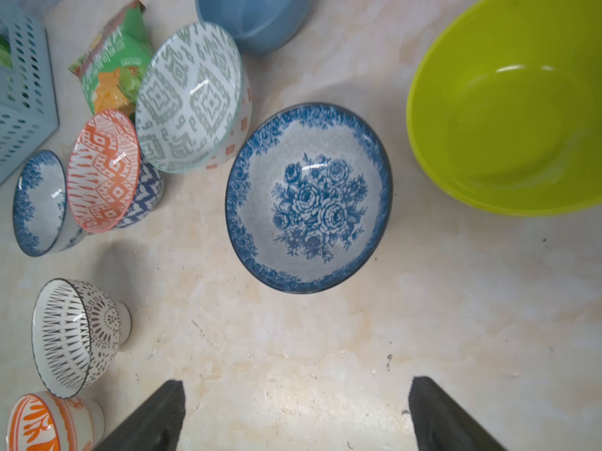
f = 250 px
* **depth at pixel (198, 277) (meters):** 0.26
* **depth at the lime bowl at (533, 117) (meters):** 0.16
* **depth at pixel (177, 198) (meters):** 0.28
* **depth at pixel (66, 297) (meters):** 0.28
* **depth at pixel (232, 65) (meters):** 0.24
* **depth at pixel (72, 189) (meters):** 0.27
